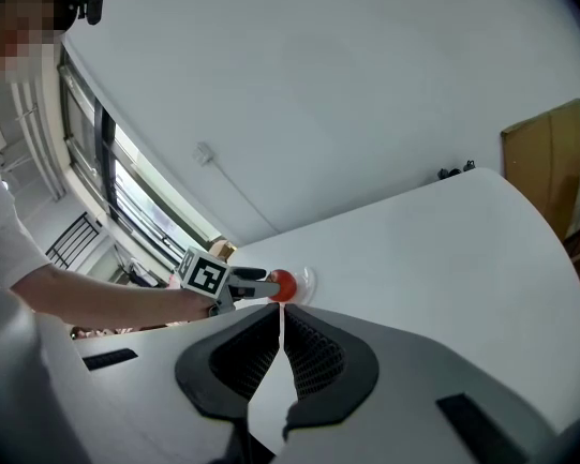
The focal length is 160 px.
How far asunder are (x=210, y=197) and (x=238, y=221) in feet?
0.64

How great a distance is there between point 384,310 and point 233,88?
2.425ft

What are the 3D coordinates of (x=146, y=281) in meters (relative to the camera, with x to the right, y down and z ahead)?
(-2.786, 1.006, 2.469)

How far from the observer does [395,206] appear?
0.39 meters

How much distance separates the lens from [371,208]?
442 millimetres

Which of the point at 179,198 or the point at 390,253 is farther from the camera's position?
the point at 179,198

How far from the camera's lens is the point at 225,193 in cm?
73.6

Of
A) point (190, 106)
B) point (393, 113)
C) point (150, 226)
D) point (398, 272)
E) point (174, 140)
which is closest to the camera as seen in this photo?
point (398, 272)

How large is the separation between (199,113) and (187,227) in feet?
4.38

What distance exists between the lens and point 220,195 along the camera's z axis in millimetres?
752

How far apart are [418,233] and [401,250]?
2.09 inches

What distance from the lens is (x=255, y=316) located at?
0.287 ft

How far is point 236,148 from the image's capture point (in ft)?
1.89

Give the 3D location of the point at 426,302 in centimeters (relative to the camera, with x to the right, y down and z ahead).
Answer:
(21.3, 11.2, 20.3)

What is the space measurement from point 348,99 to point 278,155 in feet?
1.00

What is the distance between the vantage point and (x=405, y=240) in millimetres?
302

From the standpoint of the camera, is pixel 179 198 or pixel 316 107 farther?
pixel 179 198

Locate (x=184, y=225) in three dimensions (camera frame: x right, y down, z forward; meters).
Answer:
(-1.104, -0.059, 1.519)

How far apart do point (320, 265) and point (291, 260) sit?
126mm

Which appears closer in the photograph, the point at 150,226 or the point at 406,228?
the point at 406,228

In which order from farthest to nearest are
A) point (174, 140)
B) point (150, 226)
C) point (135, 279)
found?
point (135, 279)
point (150, 226)
point (174, 140)

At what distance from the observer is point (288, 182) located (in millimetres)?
625

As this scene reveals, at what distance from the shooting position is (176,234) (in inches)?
69.09
